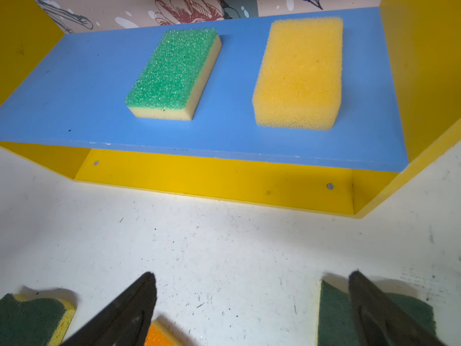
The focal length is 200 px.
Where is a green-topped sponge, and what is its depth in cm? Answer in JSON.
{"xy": [164, 95], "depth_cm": 19.2}
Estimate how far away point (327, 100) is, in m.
0.15
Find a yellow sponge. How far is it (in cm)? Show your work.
Position in the image: (298, 88)
Edge pixels: (259, 71), (341, 73)
Size in pixels = √((341 - 259)² + (73 - 71)²) = 82 px
Real size ≈ 6.9 cm
Distance from the camera = focal length × real size / size in pixels = 200 × 6.9 / 82 = 16.8 cm
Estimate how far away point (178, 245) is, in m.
0.29
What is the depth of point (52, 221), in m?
0.34
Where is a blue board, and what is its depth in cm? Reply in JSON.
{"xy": [66, 107], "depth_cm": 24.4}
